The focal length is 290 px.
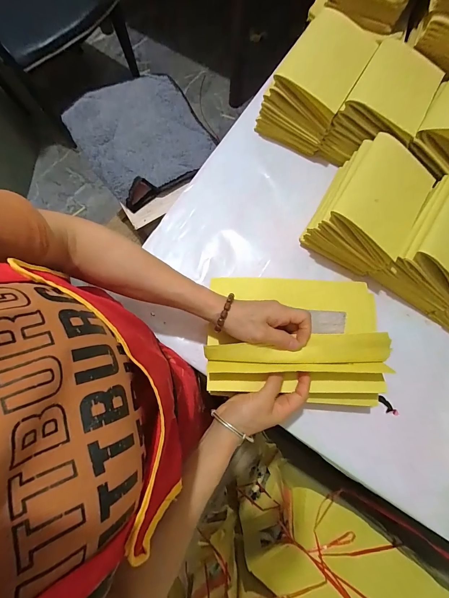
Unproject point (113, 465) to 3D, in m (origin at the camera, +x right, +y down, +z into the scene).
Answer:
(-0.064, 0.096, 0.166)

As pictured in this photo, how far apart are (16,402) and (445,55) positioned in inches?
27.34

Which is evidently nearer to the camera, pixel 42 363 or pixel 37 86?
pixel 42 363

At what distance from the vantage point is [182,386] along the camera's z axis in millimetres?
400

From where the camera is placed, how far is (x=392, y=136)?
16.61 inches

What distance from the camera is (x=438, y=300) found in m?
0.418

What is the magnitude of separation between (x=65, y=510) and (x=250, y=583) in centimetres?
73.4

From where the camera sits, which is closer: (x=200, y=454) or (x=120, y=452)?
(x=120, y=452)

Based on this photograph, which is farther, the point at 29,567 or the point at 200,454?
the point at 200,454

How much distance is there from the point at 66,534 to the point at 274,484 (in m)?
0.833

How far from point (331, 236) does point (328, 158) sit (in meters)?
0.184

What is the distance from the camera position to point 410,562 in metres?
0.630

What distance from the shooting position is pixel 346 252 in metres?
0.434

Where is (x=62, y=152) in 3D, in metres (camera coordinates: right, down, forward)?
(-0.906, -0.819, 1.599)

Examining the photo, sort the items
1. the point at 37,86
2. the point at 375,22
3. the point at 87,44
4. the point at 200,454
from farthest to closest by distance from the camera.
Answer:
the point at 87,44 > the point at 37,86 > the point at 375,22 > the point at 200,454

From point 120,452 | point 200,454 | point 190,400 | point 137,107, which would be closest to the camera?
point 120,452

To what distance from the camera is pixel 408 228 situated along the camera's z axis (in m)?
0.395

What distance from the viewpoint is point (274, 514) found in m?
0.774

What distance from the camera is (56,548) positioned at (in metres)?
0.135

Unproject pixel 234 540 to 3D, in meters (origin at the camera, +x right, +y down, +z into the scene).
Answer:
(0.026, 0.661, 0.784)

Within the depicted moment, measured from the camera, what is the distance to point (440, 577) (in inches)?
28.50

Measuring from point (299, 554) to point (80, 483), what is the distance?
0.715m

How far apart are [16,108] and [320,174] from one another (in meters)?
1.871
